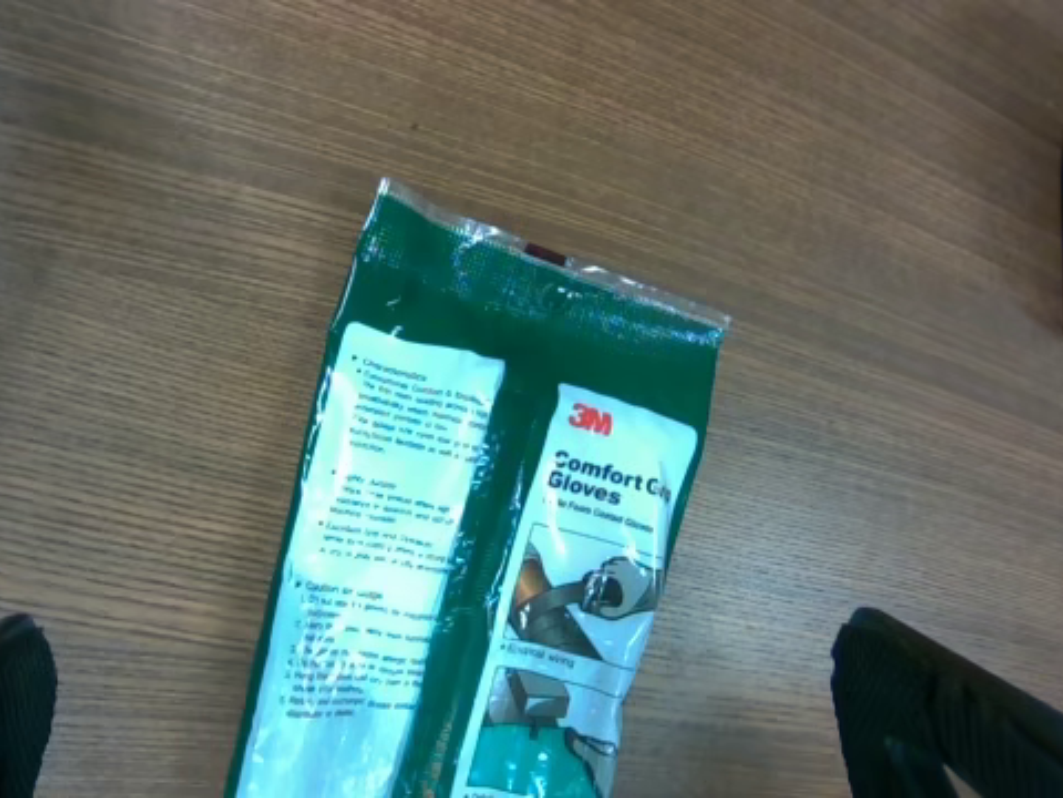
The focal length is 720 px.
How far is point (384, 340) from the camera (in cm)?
21.9
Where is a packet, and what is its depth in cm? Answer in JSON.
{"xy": [506, 435], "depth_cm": 22.9}
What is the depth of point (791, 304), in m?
0.286
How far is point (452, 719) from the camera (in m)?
0.223
